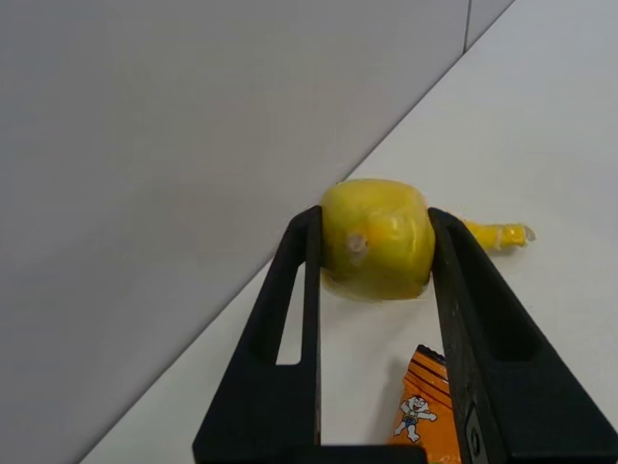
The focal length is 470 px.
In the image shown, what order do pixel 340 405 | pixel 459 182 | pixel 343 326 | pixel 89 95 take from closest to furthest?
pixel 89 95, pixel 340 405, pixel 343 326, pixel 459 182

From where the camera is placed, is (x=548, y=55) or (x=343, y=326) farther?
(x=548, y=55)

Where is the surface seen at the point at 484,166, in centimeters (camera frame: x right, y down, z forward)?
(12.2, -4.5, 31.8)

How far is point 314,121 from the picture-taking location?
0.267m

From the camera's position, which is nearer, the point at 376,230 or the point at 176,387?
the point at 376,230

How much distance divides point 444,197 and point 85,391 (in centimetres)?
24.1

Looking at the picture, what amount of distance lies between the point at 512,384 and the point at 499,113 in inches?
12.49

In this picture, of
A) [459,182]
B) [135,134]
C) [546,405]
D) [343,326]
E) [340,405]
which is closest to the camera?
[546,405]

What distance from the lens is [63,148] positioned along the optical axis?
16.6cm

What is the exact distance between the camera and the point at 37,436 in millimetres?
232

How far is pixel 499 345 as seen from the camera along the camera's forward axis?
0.237ft

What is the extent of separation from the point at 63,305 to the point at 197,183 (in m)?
0.077

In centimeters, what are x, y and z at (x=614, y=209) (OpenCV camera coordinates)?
(19.4, -1.4, 28.3)

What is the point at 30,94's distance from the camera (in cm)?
14.9

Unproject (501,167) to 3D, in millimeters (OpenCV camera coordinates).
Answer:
(133, -44, 315)

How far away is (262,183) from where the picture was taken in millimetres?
261

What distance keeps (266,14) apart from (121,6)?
0.215ft

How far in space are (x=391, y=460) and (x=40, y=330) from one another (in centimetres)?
19.2

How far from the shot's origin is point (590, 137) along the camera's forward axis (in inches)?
12.34

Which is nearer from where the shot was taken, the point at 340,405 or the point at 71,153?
the point at 71,153

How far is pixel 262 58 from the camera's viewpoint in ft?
0.695

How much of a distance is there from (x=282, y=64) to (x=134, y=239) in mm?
106

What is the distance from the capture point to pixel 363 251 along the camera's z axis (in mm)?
96
